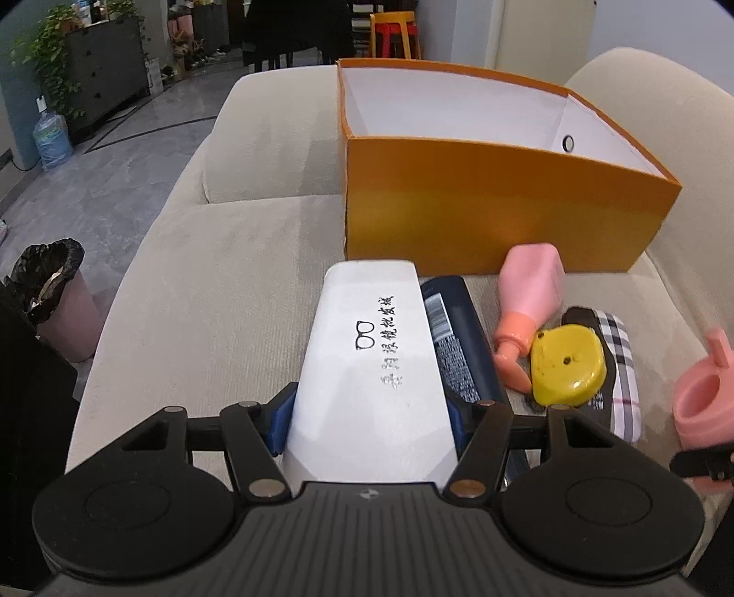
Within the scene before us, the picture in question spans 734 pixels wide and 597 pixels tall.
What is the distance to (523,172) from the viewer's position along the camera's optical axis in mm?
185

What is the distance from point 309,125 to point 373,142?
26.5 centimetres

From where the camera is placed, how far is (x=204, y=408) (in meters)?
0.194

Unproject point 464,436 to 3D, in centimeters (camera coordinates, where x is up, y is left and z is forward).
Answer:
(-4.0, -2.9, 9.9)

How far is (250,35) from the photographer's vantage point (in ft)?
4.614

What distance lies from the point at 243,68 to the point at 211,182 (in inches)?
132.97

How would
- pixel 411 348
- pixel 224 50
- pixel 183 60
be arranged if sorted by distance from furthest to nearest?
pixel 224 50 > pixel 183 60 > pixel 411 348

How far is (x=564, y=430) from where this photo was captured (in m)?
0.074

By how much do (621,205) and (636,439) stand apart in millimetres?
173

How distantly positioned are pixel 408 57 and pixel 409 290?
7.237ft

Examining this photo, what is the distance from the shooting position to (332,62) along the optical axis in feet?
5.366

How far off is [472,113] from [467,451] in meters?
0.383

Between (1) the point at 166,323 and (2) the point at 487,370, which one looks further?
(1) the point at 166,323

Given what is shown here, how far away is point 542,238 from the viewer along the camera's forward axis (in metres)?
0.229

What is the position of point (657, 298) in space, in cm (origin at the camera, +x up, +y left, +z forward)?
(1.2, -30.5, 27.1)

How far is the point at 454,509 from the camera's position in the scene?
5.4cm

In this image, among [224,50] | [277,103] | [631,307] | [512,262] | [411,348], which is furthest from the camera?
[224,50]

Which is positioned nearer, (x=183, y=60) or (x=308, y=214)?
(x=308, y=214)

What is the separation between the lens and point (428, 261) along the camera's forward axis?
0.774 feet

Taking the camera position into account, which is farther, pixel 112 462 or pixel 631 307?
pixel 631 307

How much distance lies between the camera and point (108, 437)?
17.3cm

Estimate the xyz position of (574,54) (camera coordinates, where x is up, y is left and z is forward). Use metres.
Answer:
(1.473, -1.175, 1.303)

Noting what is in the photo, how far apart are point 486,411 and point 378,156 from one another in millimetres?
139
